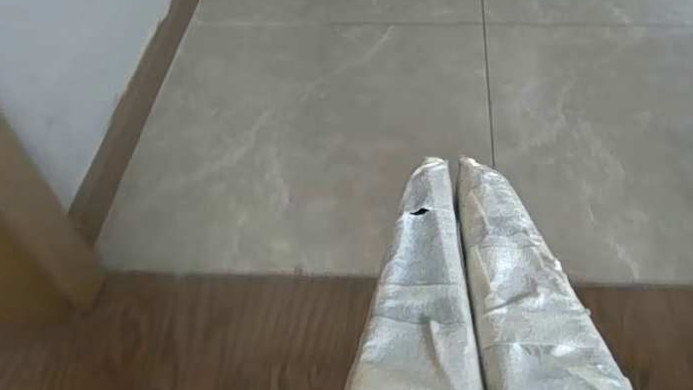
What depth does the camera see the spot at pixel x=268, y=208 at?
Answer: 40.0 inches
Tell me which of the spot at pixel x=644, y=60 and the spot at pixel x=621, y=323 sits nearer to the lens.
Answer: the spot at pixel x=621, y=323
i need the depth for the spot at pixel x=306, y=277
Answer: 36.3 inches
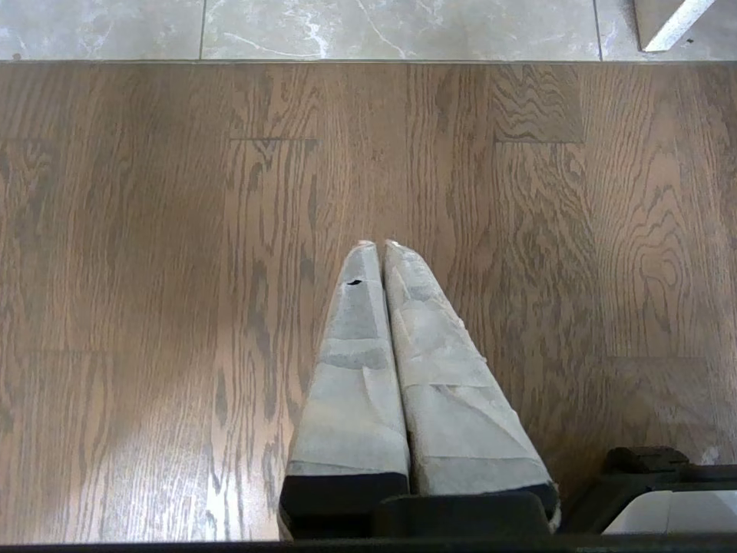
What depth does the camera see the spot at pixel x=171, y=235 at?
Answer: 27.1 inches
i need the depth for the spot at pixel x=351, y=67
Answer: 30.2 inches
